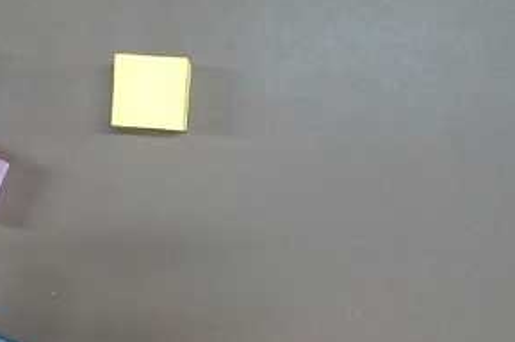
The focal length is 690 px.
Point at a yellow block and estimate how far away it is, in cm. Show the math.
Location: (150, 84)
Opposite edges: (148, 129), (153, 56)
Size in the image = √((153 - 148)² + (129 - 56)²) = 73 px
Physical size ≈ 6.1 cm
Depth = focal length · physical size / size in the image = 690 · 6.1 / 73 = 57.7 cm
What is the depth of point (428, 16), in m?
0.618
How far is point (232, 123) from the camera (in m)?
0.642
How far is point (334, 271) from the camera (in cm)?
66.5
